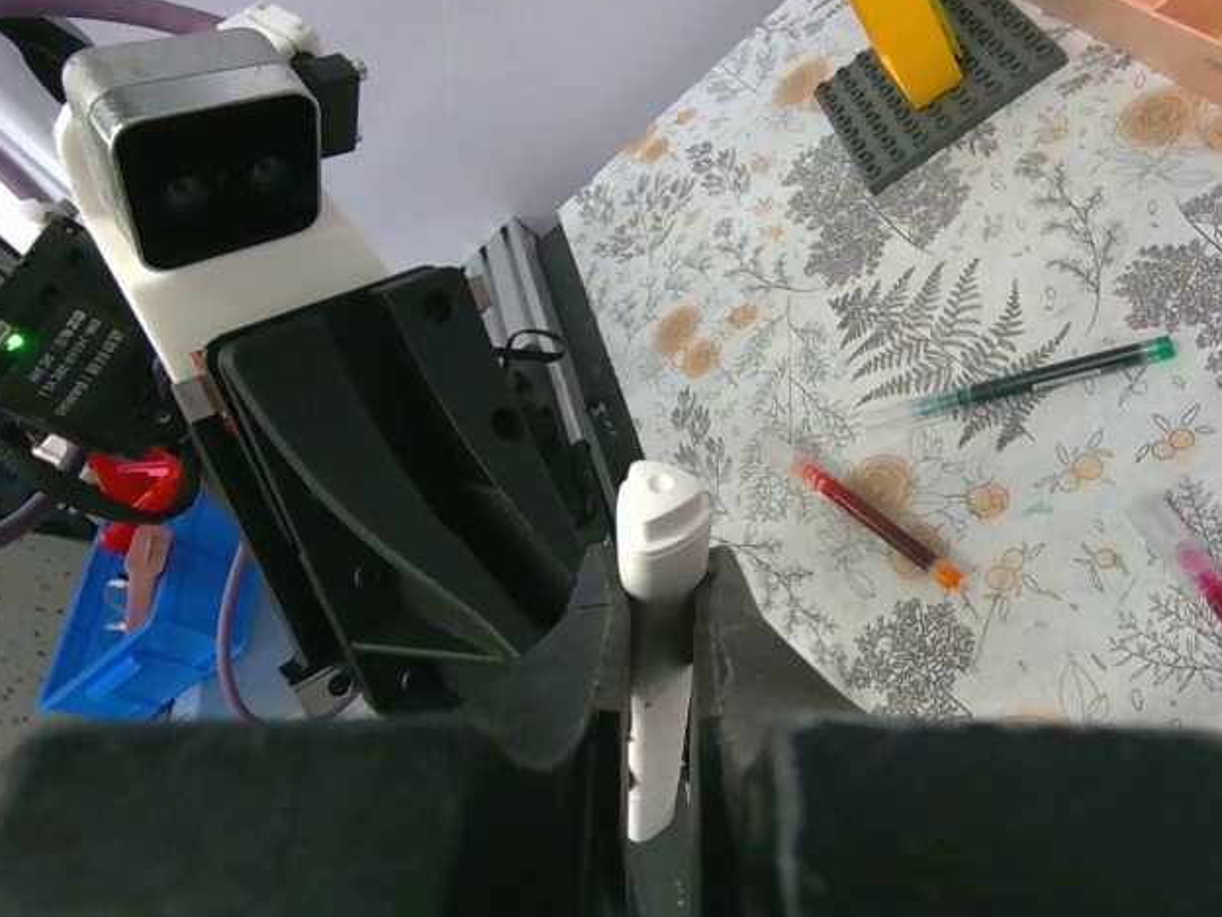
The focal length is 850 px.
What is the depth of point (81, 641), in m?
0.84
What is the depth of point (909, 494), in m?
0.41
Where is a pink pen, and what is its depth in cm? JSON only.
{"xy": [1172, 539], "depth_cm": 32.1}
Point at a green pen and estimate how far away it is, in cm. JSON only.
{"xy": [913, 412], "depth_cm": 43.1}
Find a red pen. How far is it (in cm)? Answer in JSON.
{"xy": [774, 447], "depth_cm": 47.8}
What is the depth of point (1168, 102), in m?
0.42
